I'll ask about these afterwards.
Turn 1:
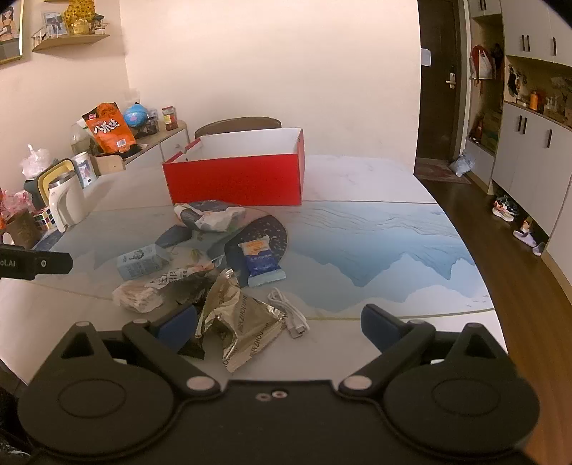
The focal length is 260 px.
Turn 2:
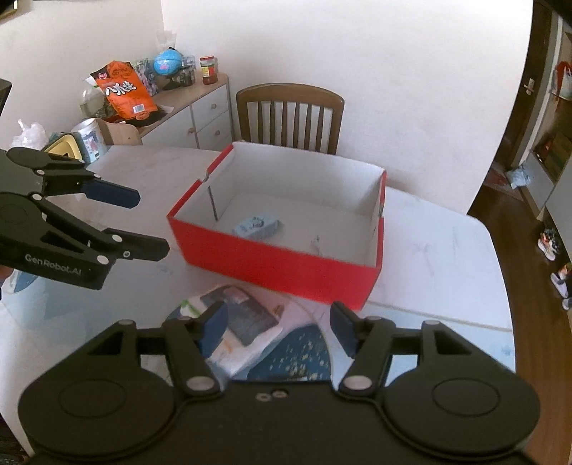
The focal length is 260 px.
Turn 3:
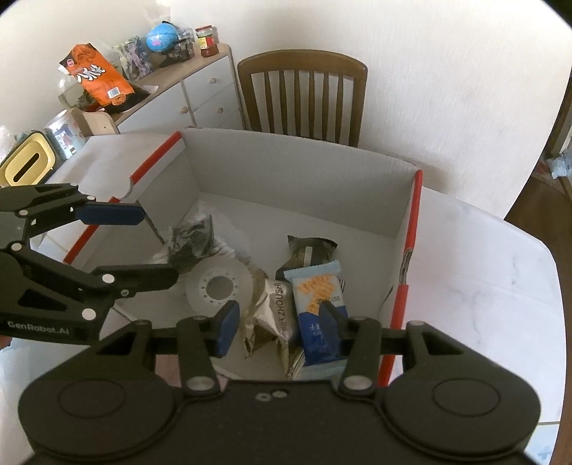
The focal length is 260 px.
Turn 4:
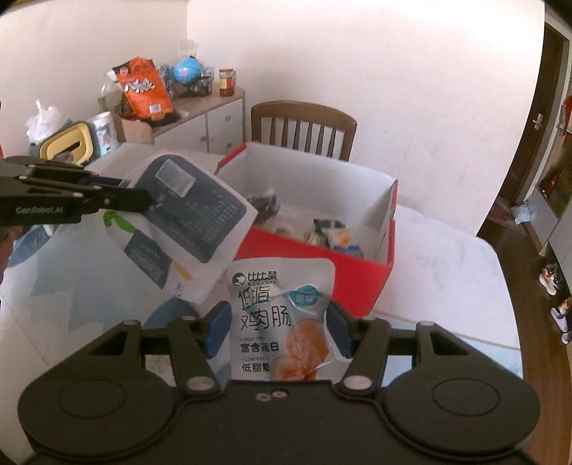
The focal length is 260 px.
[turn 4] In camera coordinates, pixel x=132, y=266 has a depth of 38.2 centimeters.
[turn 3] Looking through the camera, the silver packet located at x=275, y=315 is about 21.2 centimeters away.
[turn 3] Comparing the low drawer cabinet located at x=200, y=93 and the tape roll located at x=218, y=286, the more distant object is the low drawer cabinet.
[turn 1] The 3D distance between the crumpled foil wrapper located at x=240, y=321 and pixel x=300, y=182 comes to 31.2 centimeters.
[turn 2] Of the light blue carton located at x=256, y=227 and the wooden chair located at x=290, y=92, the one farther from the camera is the wooden chair.
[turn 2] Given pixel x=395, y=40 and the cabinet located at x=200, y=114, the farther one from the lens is the cabinet located at x=200, y=114.
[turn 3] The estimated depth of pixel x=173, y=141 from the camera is 29.2 centimeters.
